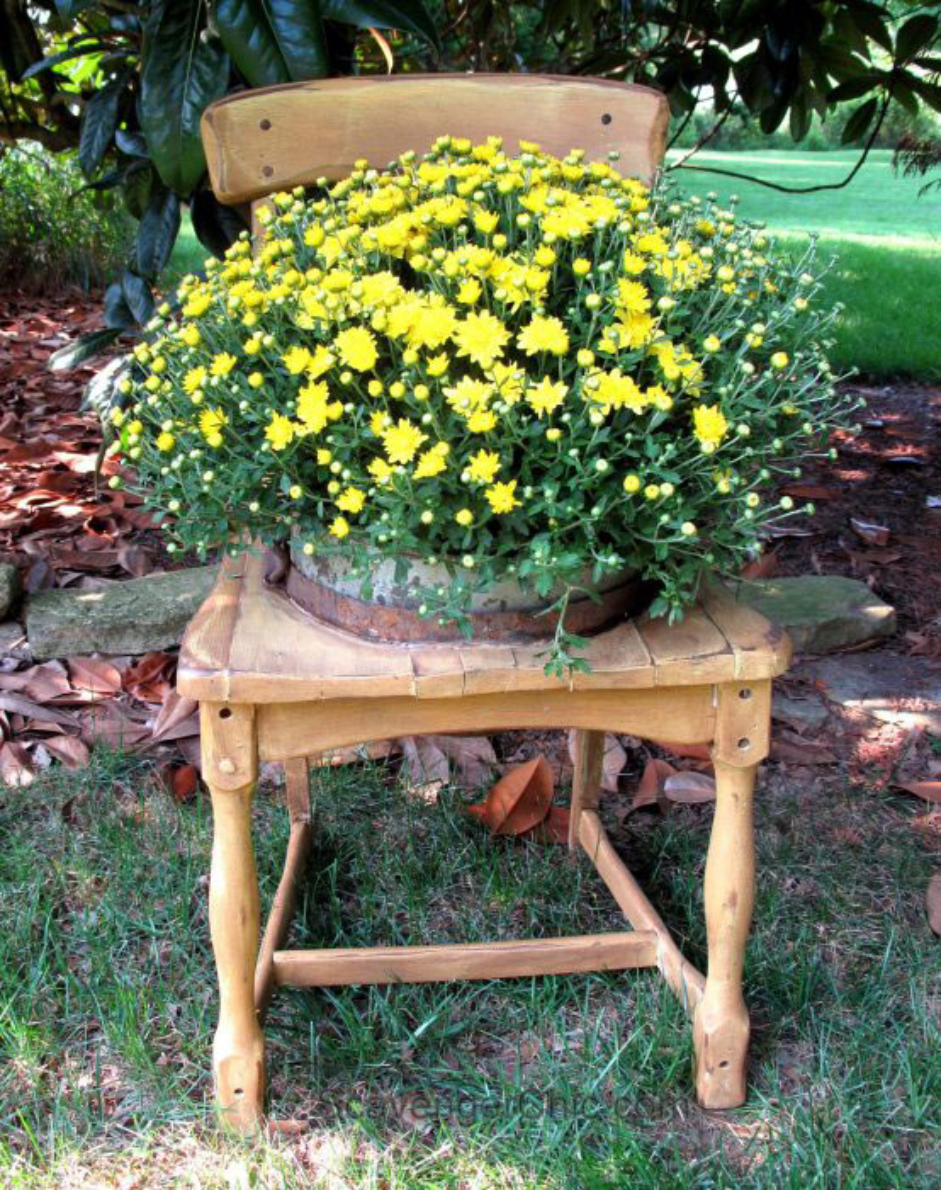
In three-dimensional space, how far apart are the wooden chair at (459,687) and the chair seat at (355,665)? (Unit: m) Digits only.
0.07
Range to the wooden chair at (459,687)? (Unit: m) Digits only.
1.32
Depth reading at the yellow mum plant at (486,381)? (Unit: m) Digits only.
1.31
